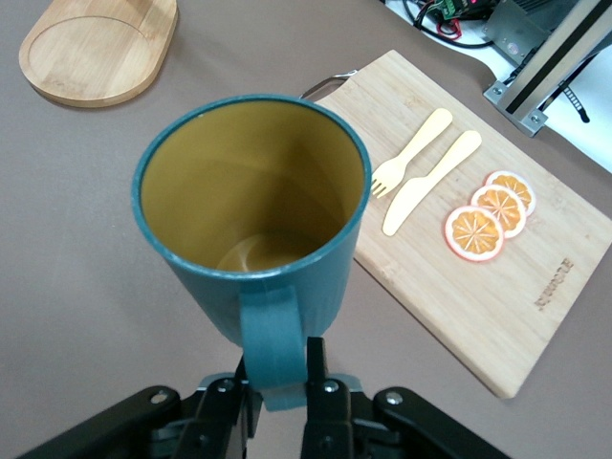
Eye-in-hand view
How far away from the viewer does point 378,406 sit?
1. 113.2 cm 2. 51.9 cm 3. 23.8 cm 4. 10.9 cm
Answer: 4
From the camera's point of view, how much farther is point 255,178 than point 258,400?
1. 9.2 cm 2. 13.6 cm 3. 6.2 cm 4. 20.1 cm
Answer: 3
How far back from the lens is point 185,182?
1. 16.8 cm 2. 2.4 cm 3. 8.8 cm 4. 4.6 cm
Answer: 1
Please tell me the depth of point 185,56 as seen from the camera.
1. 30.6 cm 2. 42.8 cm
Answer: 2
In three-dimensional space, how far apart are point 185,182 and point 378,406?
1. 21.9 cm 2. 12.3 cm
Answer: 2
Looking at this photo, what's the depth of point 492,251?
1. 35.0 cm 2. 20.5 cm 3. 59.7 cm
Answer: 1
Camera-to-point 258,151 range?
1. 18.6 cm 2. 26.1 cm
Answer: 1
Distance of point 255,178 relative to point 258,151?
1. 1.8 cm 2. 3.1 cm 3. 5.4 cm 4. 9.5 cm
Answer: 1
